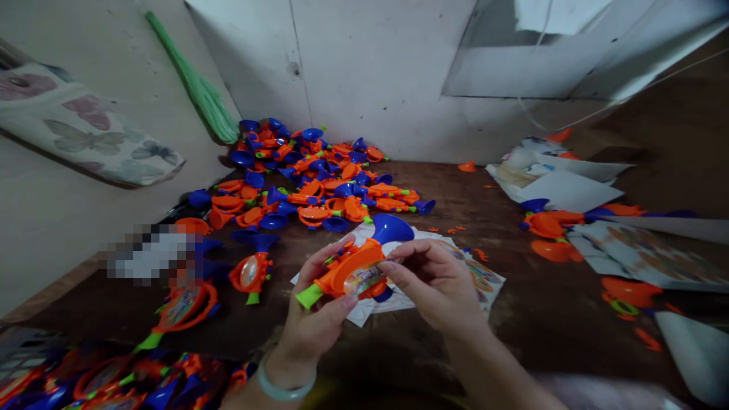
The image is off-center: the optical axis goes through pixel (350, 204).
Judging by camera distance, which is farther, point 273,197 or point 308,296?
point 273,197

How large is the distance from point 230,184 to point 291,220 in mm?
278

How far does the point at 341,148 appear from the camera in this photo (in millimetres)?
717

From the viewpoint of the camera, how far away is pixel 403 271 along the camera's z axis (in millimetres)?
167

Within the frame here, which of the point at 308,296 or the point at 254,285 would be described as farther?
the point at 254,285

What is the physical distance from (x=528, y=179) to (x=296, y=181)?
0.768 meters

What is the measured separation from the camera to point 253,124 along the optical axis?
669mm

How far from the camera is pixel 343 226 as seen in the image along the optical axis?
447 millimetres

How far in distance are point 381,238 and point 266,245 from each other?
0.284 meters

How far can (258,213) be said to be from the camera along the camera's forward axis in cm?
48.1

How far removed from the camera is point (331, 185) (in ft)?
1.843

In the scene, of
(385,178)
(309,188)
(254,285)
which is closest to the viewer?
(254,285)

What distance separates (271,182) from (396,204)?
0.476 meters

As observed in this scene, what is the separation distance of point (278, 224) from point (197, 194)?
295mm

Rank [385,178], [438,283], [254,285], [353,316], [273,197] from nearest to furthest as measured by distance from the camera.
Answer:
1. [438,283]
2. [353,316]
3. [254,285]
4. [273,197]
5. [385,178]

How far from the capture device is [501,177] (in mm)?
664

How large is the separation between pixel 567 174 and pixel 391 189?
20.03 inches

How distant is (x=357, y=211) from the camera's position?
43.2 cm

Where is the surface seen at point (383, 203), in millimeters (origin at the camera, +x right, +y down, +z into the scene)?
(92, -2, 501)

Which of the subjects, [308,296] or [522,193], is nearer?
[308,296]

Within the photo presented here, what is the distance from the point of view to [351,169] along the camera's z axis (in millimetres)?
628

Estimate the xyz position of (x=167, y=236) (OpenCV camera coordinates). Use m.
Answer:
(-0.474, 0.113, 0.463)

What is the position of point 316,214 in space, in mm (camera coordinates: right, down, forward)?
(-87, 37, 461)
